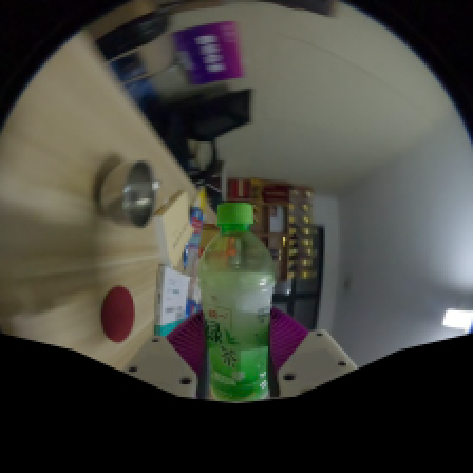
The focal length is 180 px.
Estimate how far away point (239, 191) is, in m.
3.248
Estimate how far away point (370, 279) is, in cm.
224.7
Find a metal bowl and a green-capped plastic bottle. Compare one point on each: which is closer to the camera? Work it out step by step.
Metal bowl: at (125, 180), depth ≈ 16.6 cm
Green-capped plastic bottle: at (235, 269), depth ≈ 10.1 cm
Comparison: 10.1 < 16.6
Answer: green-capped plastic bottle
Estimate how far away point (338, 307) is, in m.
3.117
